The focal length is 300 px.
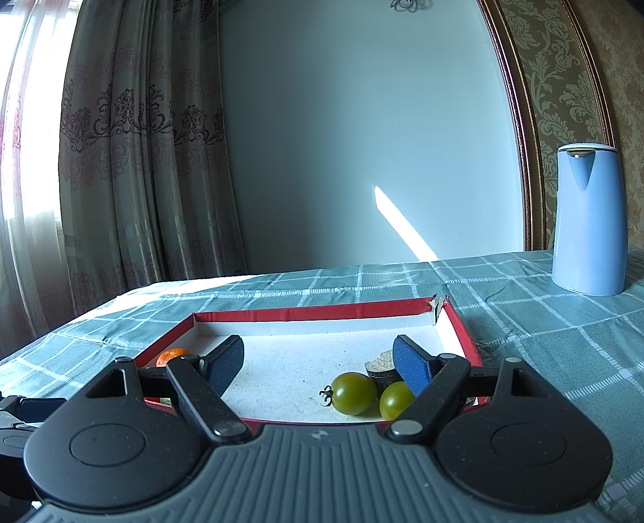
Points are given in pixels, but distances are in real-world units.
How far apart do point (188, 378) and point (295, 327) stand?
28.5cm

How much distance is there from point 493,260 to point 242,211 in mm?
1121

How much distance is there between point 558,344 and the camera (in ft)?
0.75

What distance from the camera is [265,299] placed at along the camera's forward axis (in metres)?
0.51

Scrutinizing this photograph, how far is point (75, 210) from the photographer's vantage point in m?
0.73

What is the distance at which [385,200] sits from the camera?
43.18 inches

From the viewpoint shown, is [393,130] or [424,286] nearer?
[424,286]

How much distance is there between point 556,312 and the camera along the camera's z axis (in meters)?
0.29

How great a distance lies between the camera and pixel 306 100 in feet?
3.70

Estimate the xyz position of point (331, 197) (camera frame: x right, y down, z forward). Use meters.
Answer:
(0.051, -0.282, 1.189)

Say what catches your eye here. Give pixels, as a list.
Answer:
- light blue kettle [590, 221]

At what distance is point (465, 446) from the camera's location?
48 mm

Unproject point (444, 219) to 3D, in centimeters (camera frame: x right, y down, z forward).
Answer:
(45.3, -17.4, 101.5)

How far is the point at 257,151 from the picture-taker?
1.27 metres

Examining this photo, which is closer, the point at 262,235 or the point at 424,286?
the point at 424,286

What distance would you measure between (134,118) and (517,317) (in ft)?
3.87

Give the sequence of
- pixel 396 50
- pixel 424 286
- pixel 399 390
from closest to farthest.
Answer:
pixel 399 390, pixel 424 286, pixel 396 50

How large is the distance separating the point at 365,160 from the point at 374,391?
3.366 feet
